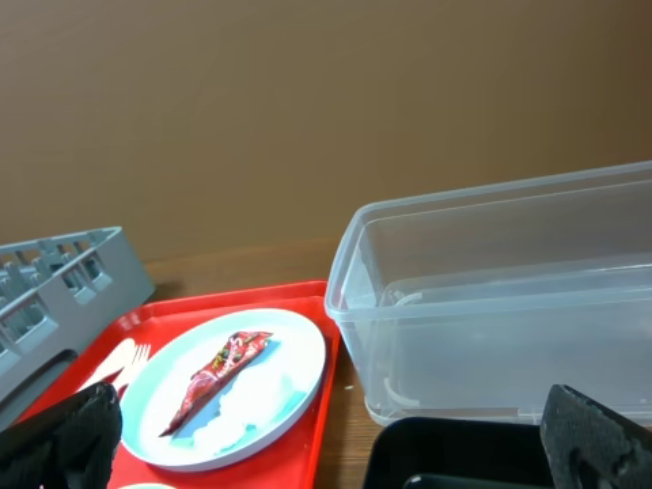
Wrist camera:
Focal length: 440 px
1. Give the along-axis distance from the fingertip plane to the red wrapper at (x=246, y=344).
around 10.9 in
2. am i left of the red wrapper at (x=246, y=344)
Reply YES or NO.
NO
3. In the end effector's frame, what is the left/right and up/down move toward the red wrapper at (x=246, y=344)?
3.3 in to the left, then 7.7 in down
